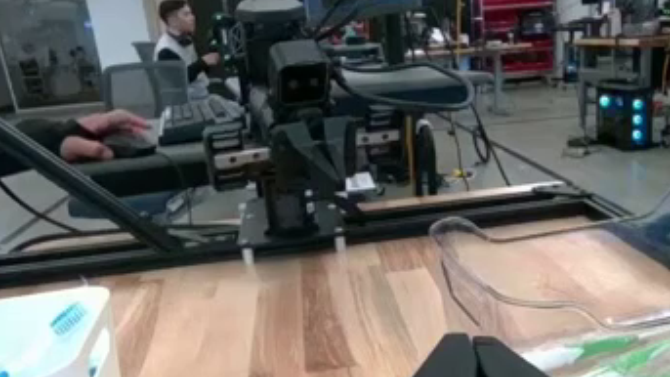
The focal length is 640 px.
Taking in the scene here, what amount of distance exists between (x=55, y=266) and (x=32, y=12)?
4537 mm

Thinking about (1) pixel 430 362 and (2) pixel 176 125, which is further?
(2) pixel 176 125

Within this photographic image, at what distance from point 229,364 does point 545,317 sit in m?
0.267

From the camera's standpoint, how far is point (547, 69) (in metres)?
5.361

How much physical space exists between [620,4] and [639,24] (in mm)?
289

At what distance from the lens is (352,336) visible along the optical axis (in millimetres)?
531

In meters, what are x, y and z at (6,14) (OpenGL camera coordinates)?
(-2.212, 1.164, -4.744)

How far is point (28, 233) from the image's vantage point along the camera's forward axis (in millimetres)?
913

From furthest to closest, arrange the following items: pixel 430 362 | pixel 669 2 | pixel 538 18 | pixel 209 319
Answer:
pixel 538 18 → pixel 669 2 → pixel 209 319 → pixel 430 362

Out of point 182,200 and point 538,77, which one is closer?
point 182,200

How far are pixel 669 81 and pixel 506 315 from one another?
5081 millimetres

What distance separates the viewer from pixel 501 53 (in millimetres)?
5148

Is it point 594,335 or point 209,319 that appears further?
point 209,319

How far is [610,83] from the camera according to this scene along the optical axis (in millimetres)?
4902

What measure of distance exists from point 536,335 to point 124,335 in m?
0.368

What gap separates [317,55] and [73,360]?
1.054ft

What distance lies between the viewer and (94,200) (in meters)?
0.746

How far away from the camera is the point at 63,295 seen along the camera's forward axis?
0.476 m

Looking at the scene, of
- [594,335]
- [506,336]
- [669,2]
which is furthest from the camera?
[669,2]

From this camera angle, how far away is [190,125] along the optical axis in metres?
1.241

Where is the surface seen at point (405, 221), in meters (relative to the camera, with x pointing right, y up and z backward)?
(0.089, -0.042, -0.790)

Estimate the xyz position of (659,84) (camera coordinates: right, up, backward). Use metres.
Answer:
(2.578, 0.831, -4.842)

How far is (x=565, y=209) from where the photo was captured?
783 mm
